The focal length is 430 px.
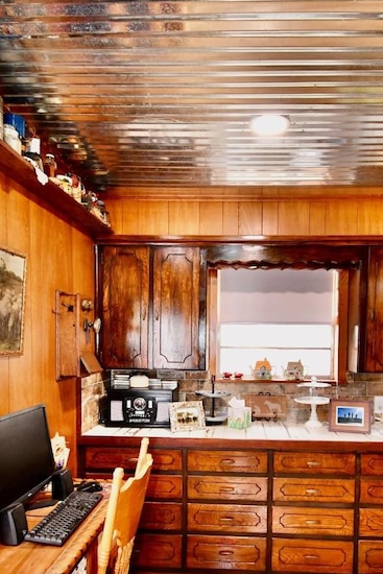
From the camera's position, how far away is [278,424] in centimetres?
333

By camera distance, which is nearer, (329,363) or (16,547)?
(16,547)

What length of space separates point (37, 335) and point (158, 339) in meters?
1.13

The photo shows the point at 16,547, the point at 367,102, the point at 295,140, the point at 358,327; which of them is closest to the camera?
the point at 16,547

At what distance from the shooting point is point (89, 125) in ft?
8.20

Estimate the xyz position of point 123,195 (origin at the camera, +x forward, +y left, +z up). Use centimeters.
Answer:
(351, 50, 65)

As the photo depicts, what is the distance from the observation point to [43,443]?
1972 mm

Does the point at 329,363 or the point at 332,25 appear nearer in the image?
the point at 332,25

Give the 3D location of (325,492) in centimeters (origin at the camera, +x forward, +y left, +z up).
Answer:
(271, -91, -140)

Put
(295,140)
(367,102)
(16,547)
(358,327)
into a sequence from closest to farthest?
(16,547) → (367,102) → (295,140) → (358,327)

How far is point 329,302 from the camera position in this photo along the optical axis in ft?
13.5

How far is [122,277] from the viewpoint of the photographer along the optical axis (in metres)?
3.48

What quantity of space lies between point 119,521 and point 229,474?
151 centimetres

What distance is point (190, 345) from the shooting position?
3357mm

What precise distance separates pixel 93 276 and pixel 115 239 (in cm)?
33

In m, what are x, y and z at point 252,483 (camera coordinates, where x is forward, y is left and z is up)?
(2.79, -0.42, -1.36)

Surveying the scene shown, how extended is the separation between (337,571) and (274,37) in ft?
9.93

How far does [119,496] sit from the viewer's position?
4.77 ft

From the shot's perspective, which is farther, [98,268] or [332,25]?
[98,268]

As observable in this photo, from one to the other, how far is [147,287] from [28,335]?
1239 mm

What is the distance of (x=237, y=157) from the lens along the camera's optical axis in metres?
2.78

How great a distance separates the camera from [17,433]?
179 centimetres

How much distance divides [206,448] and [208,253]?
58.1 inches
